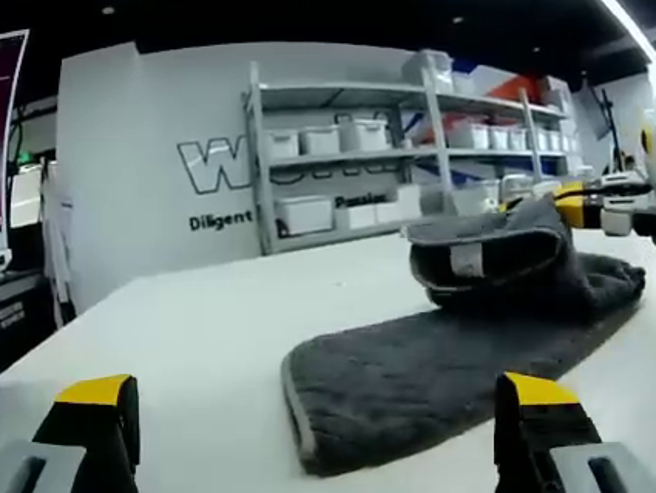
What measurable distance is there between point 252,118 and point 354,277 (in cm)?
235.2

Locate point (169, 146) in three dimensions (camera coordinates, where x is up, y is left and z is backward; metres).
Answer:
(0.829, 1.315, -2.394)

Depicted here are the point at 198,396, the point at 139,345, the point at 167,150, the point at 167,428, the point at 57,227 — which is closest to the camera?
the point at 167,428

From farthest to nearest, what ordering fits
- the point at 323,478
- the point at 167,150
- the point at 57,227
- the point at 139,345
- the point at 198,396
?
1. the point at 167,150
2. the point at 57,227
3. the point at 139,345
4. the point at 198,396
5. the point at 323,478

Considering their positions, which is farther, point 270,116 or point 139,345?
point 270,116

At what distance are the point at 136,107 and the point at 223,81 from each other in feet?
2.63

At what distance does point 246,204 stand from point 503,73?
400.1 centimetres

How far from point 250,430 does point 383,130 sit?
2506mm

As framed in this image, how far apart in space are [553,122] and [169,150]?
16.405 ft

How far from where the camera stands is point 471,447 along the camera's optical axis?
5.30 inches

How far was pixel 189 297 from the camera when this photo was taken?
1.910 ft

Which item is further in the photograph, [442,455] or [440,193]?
[440,193]

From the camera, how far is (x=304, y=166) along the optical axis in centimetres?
281.4

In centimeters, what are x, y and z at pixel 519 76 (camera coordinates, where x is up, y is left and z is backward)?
(252.3, -292.9, -382.7)

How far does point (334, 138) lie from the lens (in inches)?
94.40

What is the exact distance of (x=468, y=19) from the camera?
257.7 centimetres

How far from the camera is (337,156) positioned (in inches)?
90.80

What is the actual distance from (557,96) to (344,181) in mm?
3750

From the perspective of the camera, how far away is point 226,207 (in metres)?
2.61

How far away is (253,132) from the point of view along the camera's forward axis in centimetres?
252.5

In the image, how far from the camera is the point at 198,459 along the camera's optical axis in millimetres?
149

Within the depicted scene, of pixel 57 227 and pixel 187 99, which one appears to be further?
pixel 187 99

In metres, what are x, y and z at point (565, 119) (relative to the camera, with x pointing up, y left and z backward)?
(1.820, -3.538, -3.609)
